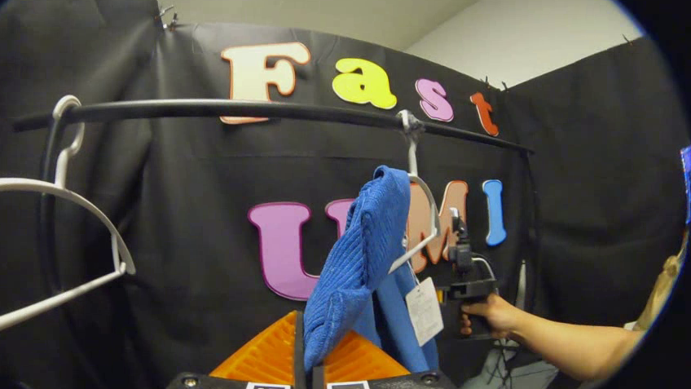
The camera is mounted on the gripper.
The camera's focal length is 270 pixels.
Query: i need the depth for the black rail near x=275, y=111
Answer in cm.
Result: 21.4 cm
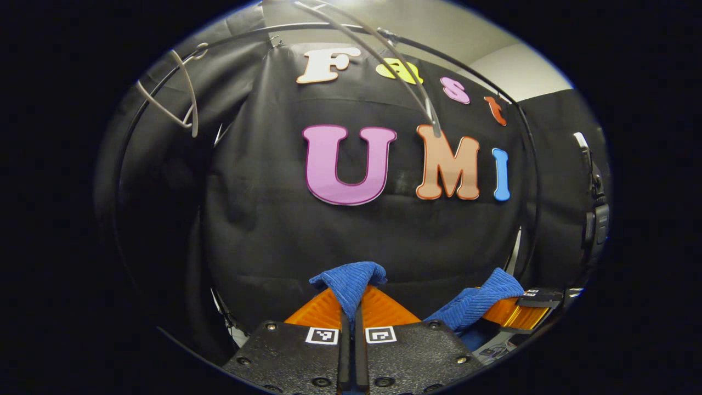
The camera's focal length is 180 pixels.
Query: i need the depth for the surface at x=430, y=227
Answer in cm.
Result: 53.2 cm
